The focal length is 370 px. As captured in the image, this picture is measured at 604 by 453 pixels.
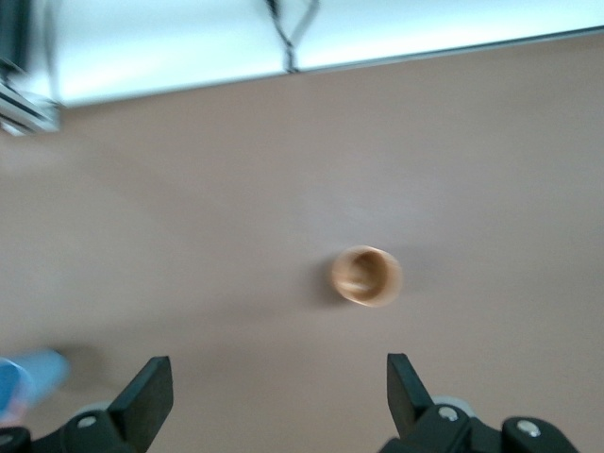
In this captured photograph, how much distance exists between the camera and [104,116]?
62.5 centimetres

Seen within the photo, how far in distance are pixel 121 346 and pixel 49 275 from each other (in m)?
0.171

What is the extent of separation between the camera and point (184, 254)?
61.4cm

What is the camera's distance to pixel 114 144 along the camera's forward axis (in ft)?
2.041

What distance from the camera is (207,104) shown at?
2.068ft

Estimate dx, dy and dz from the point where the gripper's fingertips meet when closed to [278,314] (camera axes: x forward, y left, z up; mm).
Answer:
(448, 32, -86)

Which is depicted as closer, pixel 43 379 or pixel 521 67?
pixel 43 379

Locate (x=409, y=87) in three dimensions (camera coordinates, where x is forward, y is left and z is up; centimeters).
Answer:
(64.1, -18.4, 24.8)

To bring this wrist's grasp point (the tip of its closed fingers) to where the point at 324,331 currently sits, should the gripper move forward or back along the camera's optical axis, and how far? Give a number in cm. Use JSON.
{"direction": "forward", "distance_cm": 44.8}

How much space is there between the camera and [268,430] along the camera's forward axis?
1.966ft

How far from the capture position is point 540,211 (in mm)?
633

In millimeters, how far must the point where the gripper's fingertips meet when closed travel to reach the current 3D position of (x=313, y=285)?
455

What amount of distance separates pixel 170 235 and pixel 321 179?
0.894ft

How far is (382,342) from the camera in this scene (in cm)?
61.3

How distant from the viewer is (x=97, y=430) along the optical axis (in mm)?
98

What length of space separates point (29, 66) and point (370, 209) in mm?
633

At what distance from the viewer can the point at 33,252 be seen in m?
0.607

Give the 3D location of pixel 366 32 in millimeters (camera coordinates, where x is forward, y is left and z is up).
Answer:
(640, -110, 345)

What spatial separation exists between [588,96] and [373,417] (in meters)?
0.678

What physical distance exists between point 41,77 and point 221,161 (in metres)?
0.343

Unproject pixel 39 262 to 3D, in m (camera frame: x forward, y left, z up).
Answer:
(0.606, 0.445, -0.058)

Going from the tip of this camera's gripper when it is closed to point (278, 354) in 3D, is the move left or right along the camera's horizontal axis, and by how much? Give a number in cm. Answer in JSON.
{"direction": "left", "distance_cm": 3.2}

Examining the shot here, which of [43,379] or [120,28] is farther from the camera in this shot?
[120,28]

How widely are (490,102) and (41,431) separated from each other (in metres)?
0.941
